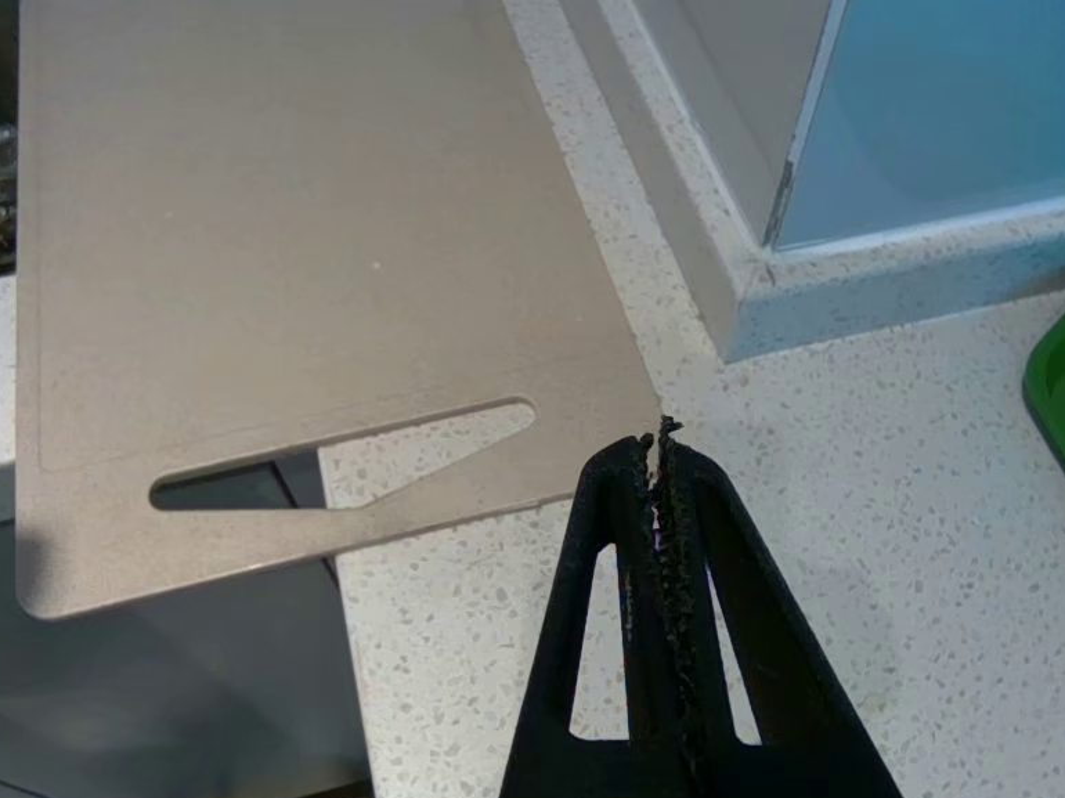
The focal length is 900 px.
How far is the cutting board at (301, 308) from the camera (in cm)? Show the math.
Real size ~ 26.2 cm
Endpoints: (18, 308), (621, 308)
Apparent size = 621 - 18 = 603 px
Depth = focal length * real size / apparent size = 900 * 26.2 / 603 = 39.1 cm
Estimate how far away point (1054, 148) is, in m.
0.337
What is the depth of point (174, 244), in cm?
40.1
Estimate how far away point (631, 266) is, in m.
0.397
